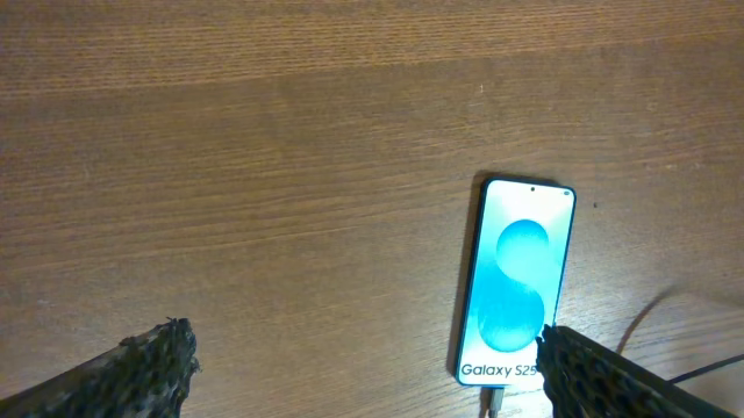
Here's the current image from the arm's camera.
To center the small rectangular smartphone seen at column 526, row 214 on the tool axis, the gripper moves 11.4 cm right and 5.3 cm down.
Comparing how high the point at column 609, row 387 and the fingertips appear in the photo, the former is lower.
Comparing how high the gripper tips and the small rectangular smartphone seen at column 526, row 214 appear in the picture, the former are lower.
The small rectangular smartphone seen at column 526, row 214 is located 21.8 cm from the end effector's fingertips.
